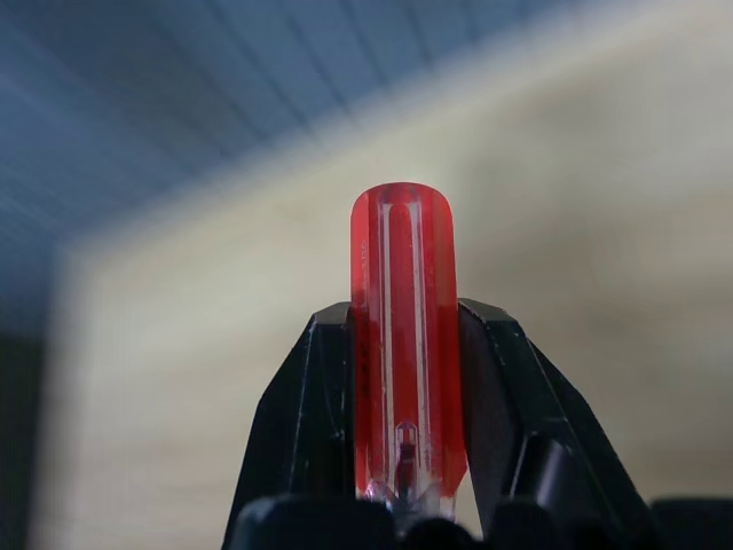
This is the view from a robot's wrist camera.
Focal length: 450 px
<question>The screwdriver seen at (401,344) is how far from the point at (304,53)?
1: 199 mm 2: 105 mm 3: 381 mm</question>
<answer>1</answer>
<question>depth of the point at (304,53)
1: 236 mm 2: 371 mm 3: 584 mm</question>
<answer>1</answer>
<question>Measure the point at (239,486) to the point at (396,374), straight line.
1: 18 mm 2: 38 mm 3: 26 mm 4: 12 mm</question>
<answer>2</answer>
